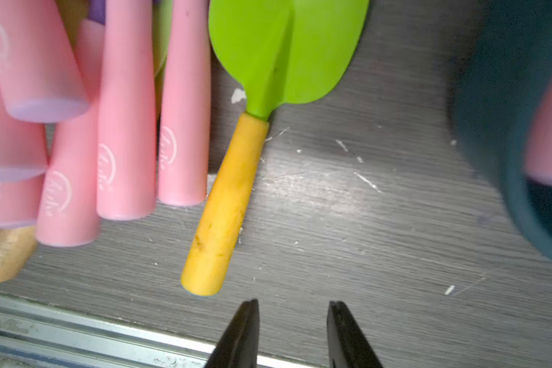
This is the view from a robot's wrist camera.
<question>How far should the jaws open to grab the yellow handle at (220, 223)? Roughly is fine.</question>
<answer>2 centimetres</answer>
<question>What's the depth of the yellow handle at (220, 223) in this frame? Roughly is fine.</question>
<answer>14 centimetres</answer>
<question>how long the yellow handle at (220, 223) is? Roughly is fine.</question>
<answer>10 centimetres</answer>
